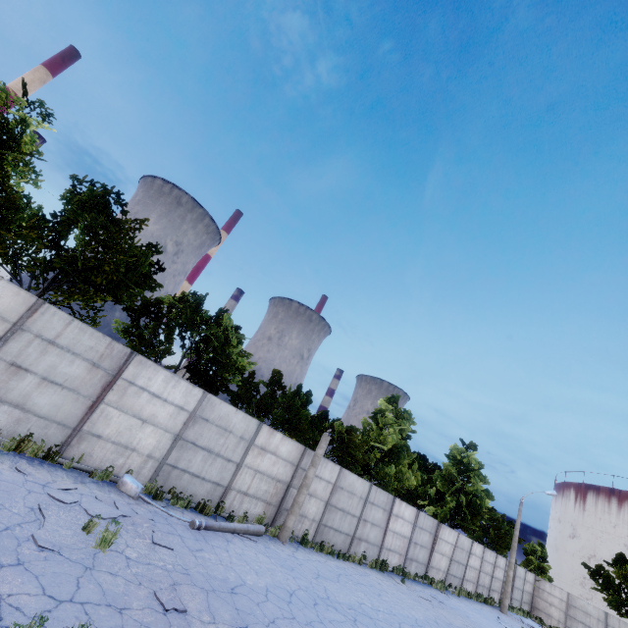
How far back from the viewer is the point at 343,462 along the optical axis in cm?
2016

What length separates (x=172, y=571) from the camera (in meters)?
6.85

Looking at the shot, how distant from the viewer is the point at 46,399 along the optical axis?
9.45 metres

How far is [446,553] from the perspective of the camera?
22922 millimetres

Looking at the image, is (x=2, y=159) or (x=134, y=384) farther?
(x=2, y=159)

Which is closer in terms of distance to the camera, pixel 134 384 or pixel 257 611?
pixel 257 611

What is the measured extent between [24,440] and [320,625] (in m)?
9.59

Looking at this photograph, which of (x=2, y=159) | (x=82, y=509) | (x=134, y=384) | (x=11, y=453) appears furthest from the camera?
(x=2, y=159)

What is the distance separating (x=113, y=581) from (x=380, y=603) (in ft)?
35.3

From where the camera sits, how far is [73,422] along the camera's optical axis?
983 cm

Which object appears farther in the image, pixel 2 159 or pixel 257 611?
pixel 2 159

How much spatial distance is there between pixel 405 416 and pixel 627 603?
3158 cm

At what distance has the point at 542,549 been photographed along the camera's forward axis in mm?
35938

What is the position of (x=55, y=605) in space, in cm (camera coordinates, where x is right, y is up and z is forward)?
(-369, -417, 448)

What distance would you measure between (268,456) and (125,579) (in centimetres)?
859

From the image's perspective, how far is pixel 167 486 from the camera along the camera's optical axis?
11.5 meters

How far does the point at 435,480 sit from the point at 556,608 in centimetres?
1827

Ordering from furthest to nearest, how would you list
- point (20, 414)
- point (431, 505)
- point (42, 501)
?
point (431, 505)
point (20, 414)
point (42, 501)

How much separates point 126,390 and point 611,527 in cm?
11269

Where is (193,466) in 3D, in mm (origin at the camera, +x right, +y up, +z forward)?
(-4621, -5865, 12070)

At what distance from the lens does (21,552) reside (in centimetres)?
513

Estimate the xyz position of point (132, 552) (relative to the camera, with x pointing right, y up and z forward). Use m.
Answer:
(-3.90, -5.15, 6.77)

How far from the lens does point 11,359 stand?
9.01 metres
